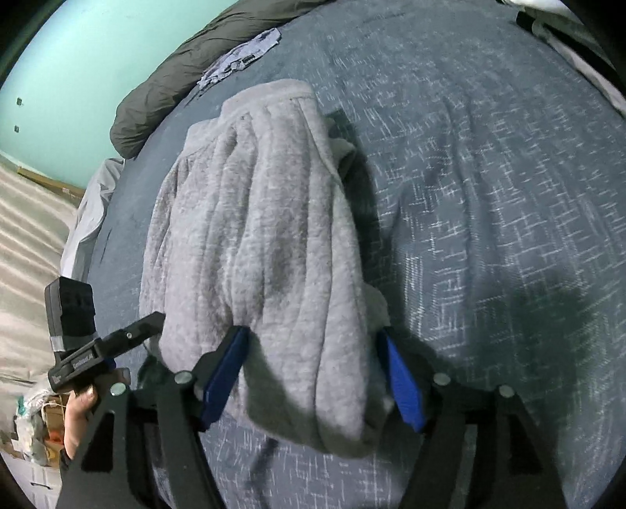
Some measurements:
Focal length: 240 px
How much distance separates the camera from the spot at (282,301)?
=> 10.7 centimeters
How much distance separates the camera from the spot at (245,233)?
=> 11.7 centimeters
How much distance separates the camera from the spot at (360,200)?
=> 15.3 centimeters
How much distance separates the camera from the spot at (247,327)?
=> 10.9 centimeters
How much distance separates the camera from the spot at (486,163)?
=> 11.1 centimeters
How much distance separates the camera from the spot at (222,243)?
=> 12.4 centimeters
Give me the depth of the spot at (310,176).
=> 11.8 centimeters
